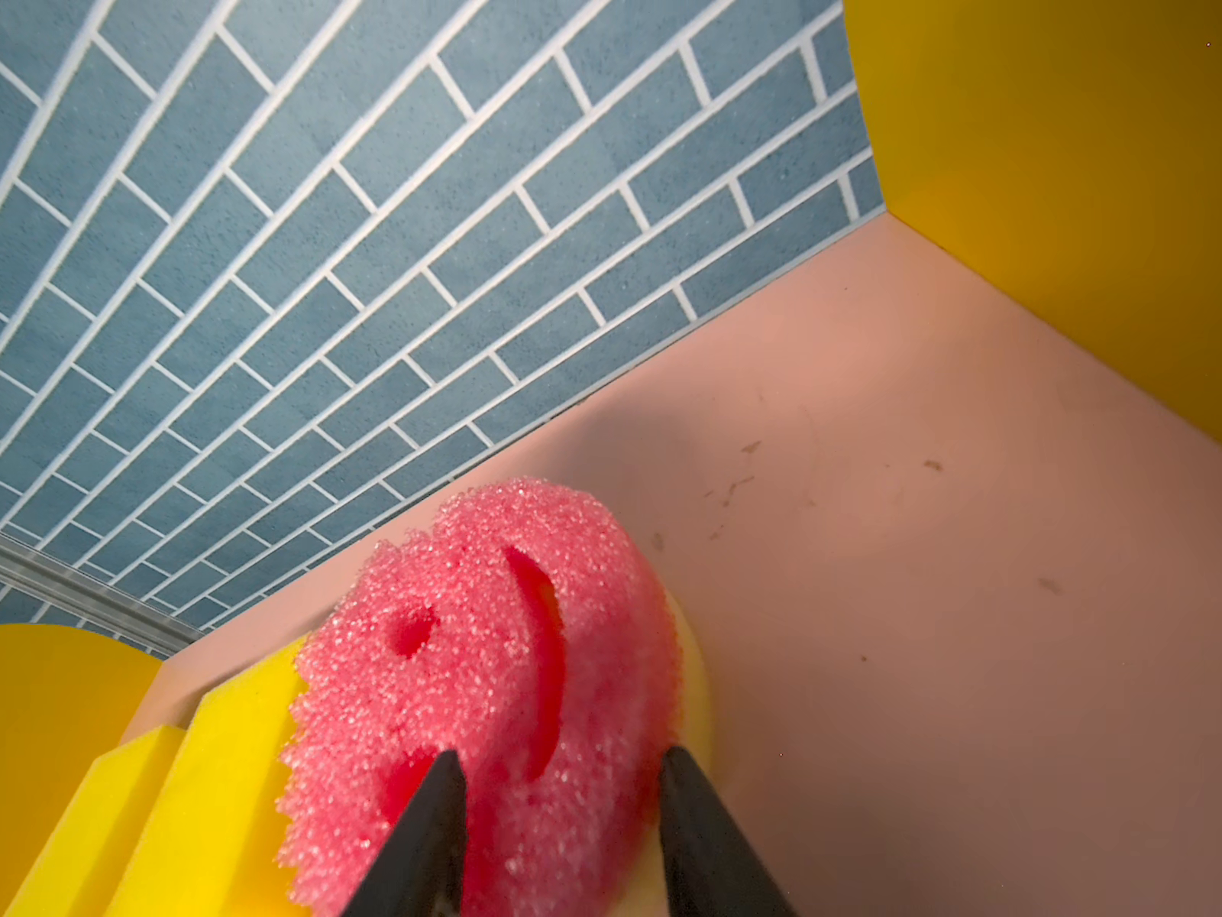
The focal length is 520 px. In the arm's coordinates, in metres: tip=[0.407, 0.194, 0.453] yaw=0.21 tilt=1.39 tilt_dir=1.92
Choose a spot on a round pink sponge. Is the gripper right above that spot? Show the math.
Round pink sponge: at (495, 644)
Where the gripper would land: (550, 776)
Offset right in the picture ≈ -0.001 m
Offset up in the picture ≈ 0.018 m
Picture right, in the arm's axes = (cos(yaw), sin(yaw)) = (cos(0.21), sin(0.21)) = (0.978, 0.208)
Picture up, in the arm's axes = (-sin(yaw), cos(yaw)) = (-0.208, 0.978)
Move = offset right × picture right + offset up × picture up = -0.001 × (0.978, 0.208) + 0.018 × (-0.208, 0.978) = (-0.005, 0.017) m
Target = tip + move = (0.407, 0.194) + (-0.005, 0.017) = (0.402, 0.211) m
Distance to move = √((-0.005)² + 0.017²) = 0.018 m
Lined up (within 0.02 m)? 0.018 < 0.02, so yes
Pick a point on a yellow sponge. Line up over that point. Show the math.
Yellow sponge: at (72, 876)
Where the gripper would land: (550, 776)
Offset right in the picture ≈ -0.243 m
Offset up in the picture ≈ 0.024 m (as if seen from straight overhead; perspective puts the point's pixel below the landing spot)
Picture right, in the arm's axes = (cos(yaw), sin(yaw)) = (cos(0.21), sin(0.21)) = (0.978, 0.208)
Picture up, in the arm's axes = (-sin(yaw), cos(yaw)) = (-0.208, 0.978)
Move = offset right × picture right + offset up × picture up = -0.243 × (0.978, 0.208) + 0.024 × (-0.208, 0.978) = (-0.243, -0.027) m
Target = tip + move = (0.407, 0.194) + (-0.243, -0.027) = (0.164, 0.167) m
Distance to move = √((-0.243)² + (-0.027)²) = 0.244 m
Lined up before the move (within 0.02 m)? 0.244 ≥ 0.02, so no
